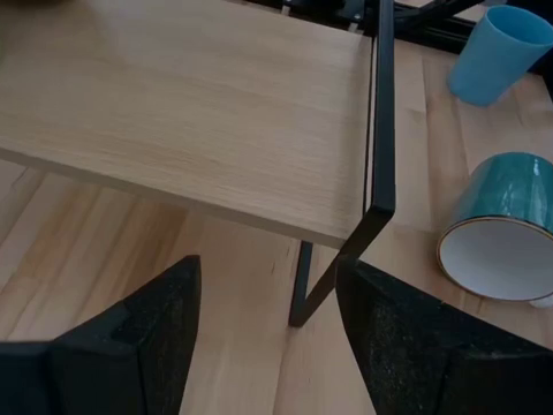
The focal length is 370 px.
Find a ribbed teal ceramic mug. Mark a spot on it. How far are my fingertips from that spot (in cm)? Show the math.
Where the fingertips would meet: at (276, 276), depth: about 11.0 cm
Ribbed teal ceramic mug: at (506, 258), depth: about 32.2 cm
Ahead = object depth - fingertip depth = 32.2 - 11.0 = 21.2 cm
Right of the fingertips: about 22.1 cm
Down from the fingertips: about 2.3 cm
Straight-line distance = sqrt(ahead^2 + right^2 + down^2) = sqrt(21.2^2 + 22.1^2 + 2.3^2) = 30.7 cm
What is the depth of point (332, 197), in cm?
20.7
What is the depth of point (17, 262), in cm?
31.5
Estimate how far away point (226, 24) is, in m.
0.287
